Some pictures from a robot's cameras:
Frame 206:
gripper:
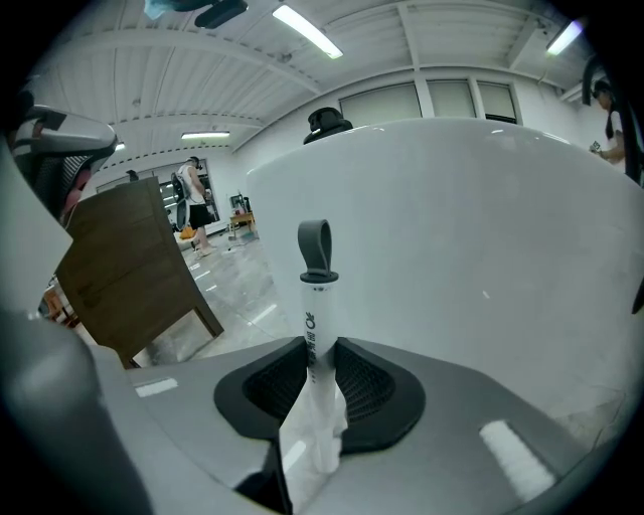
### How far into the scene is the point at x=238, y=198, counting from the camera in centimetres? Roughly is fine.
~437 cm

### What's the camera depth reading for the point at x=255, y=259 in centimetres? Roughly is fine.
~149 cm

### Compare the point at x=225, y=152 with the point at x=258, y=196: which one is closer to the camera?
the point at x=258, y=196

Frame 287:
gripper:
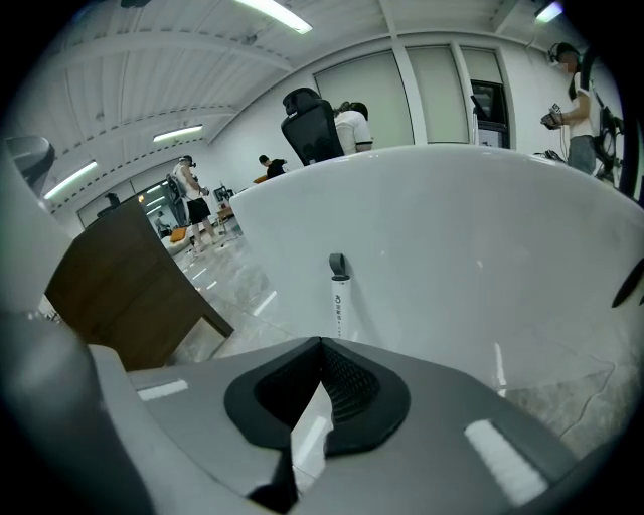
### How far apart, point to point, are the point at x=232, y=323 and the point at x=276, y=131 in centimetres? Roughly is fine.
~391 cm

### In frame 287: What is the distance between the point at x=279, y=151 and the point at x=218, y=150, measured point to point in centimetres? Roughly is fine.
~251 cm

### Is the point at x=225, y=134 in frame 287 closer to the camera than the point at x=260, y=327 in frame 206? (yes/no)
no

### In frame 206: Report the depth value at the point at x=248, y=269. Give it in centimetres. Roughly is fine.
~129 cm

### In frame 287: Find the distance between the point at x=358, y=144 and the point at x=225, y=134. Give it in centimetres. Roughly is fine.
~476 cm

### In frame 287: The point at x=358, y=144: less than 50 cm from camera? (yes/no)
no

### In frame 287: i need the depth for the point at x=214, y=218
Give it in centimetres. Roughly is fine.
~415 cm

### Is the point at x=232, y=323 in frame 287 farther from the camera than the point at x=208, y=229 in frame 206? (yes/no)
no

